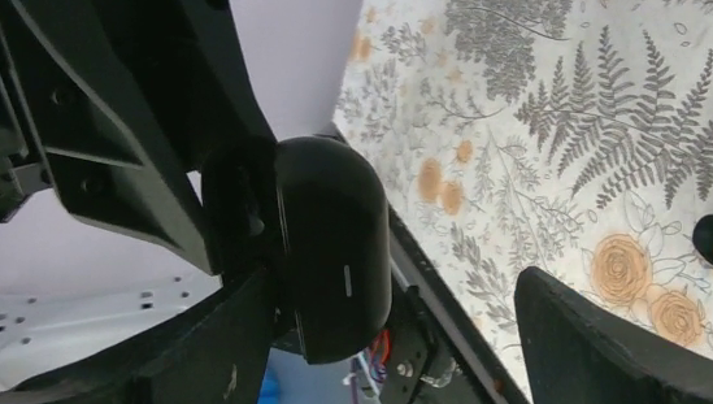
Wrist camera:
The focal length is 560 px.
Question: checking depth order, the case at pixel x=329, y=248 or the spot at x=395, y=328 nearer the camera?
Answer: the case at pixel x=329, y=248

Question: checking depth order, the spot at x=274, y=214 or the spot at x=575, y=251 nearer the camera?
Answer: the spot at x=274, y=214

Question: checking depth order, the spot at x=664, y=202 or the spot at x=72, y=330 nearer the camera?
Answer: the spot at x=664, y=202

Question: checking depth order, the spot at x=137, y=179 or the spot at x=572, y=90 nearer the camera?
Answer: the spot at x=137, y=179

Question: I'd like to know the distance between the spot at x=72, y=330 and the case at pixel x=329, y=248.
Answer: 37.4 cm

Question: Tell me the distance between the spot at x=274, y=214 and the spot at x=572, y=90.
Answer: 25.8 cm

